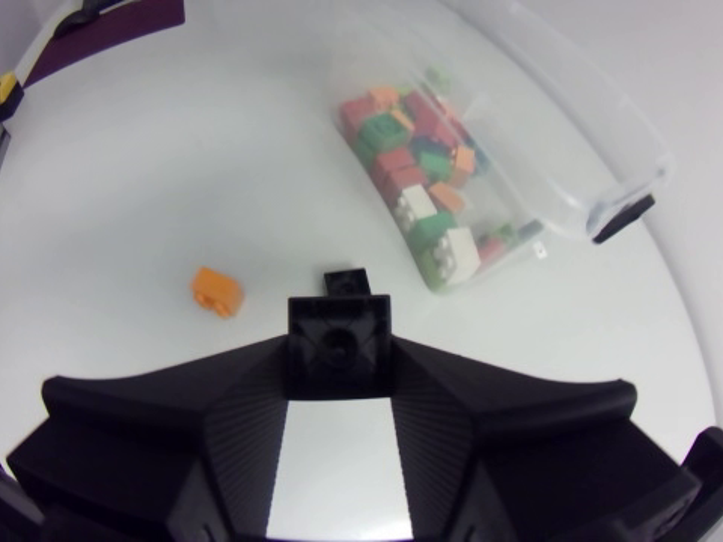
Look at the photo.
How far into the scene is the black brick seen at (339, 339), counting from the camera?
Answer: 4 in
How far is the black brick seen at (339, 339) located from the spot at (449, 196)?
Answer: 5 in
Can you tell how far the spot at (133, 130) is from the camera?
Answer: 12 in
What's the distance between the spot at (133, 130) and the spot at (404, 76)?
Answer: 12 in
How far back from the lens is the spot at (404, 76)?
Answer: 7 in
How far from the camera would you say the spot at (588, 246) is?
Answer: 14 in
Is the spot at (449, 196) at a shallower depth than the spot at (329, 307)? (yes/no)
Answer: no
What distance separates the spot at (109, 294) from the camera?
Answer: 9 in
